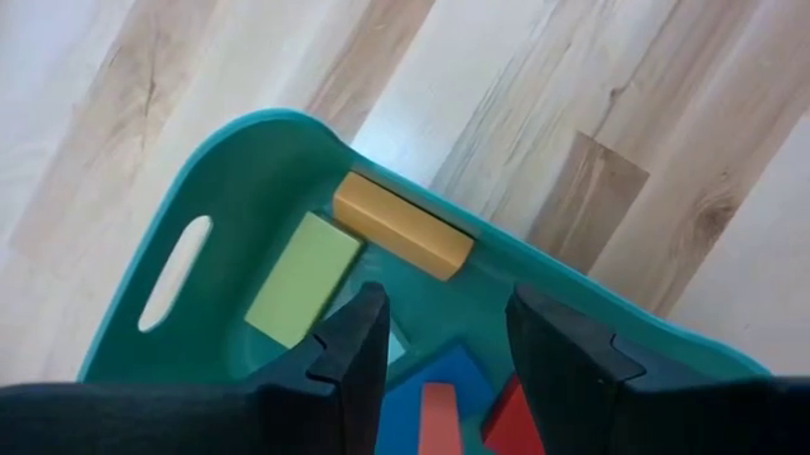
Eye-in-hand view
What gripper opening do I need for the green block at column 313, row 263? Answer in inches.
I'd estimate 1 inch.

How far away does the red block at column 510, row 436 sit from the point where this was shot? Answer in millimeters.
Roughly 188 millimeters.

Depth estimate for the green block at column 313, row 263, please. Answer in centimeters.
I'd say 19 centimeters.

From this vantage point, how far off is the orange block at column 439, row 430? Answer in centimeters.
Close to 17 centimeters.

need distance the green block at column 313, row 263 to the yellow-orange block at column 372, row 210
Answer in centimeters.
Estimated: 4 centimeters.

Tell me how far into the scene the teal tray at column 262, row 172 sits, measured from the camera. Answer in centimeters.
Estimated at 16 centimeters.

